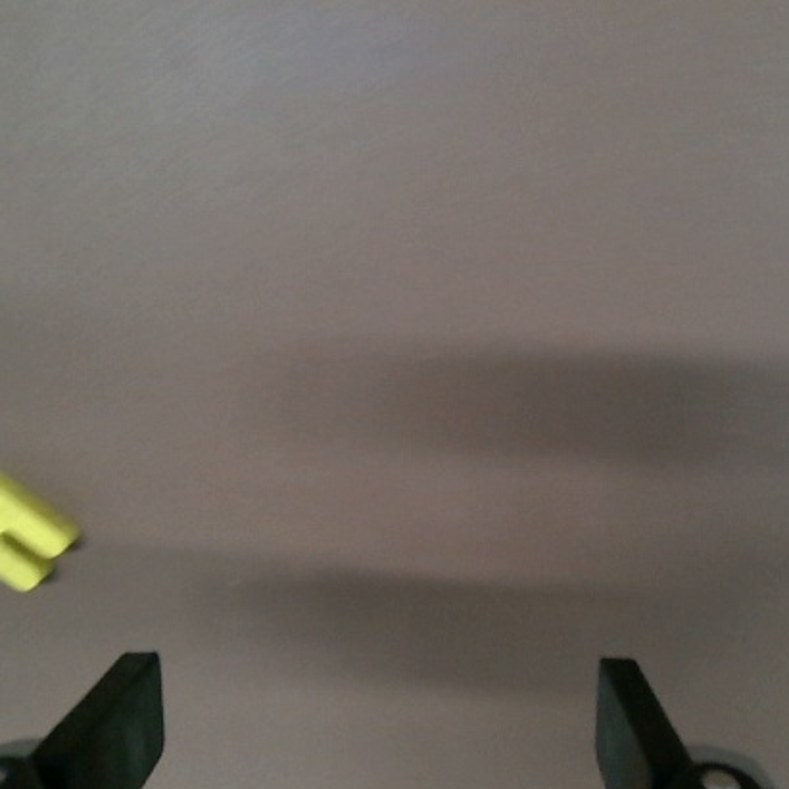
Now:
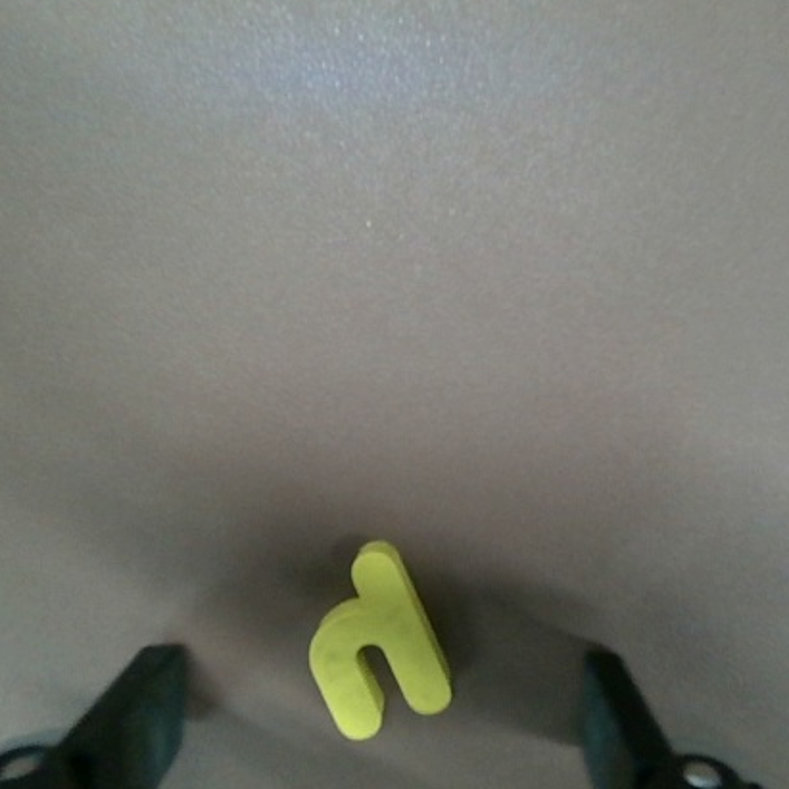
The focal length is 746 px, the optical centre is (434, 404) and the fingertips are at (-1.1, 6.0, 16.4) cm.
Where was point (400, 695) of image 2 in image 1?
[35, 549]
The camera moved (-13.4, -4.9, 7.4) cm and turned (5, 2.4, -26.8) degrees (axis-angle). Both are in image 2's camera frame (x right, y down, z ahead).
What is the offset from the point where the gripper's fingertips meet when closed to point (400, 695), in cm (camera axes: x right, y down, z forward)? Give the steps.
In image 1: (35, 549)
Lens distortion: small
Without the rotation = (35, 549) rotated by (-5, -2.4, 26.8) degrees = (-48, 408)
Shift in x = -48 - 400 = -448 px
Pixels from centre = -48 - 434 = -482 px
Depth = (focal length · move right - pixels from centre · move ahead) / shift = (746 · (-13.4) - (-482) · 7.4) / (-448) = (-9996.4 - (-3566.8)) / (-448) = -6429.6 / (-448) = 14.4 cm
Right of the camera = (x - centre x) · depth / focal length = (400 - 434) · 14.4 / 746 = -0.7 cm
Down from the camera = (y - centre y) · depth / focal length = (695 - 404) · 14.4 / 746 = 5.6 cm
From the fingertips = (right, down, depth) - fingertips = (-0.7, 5.6, 14.4) - (-1.1, 6.0, 16.4) = (0.4, -0.4, -2.0) cm
If I closed now, would that point be between the fingertips? yes
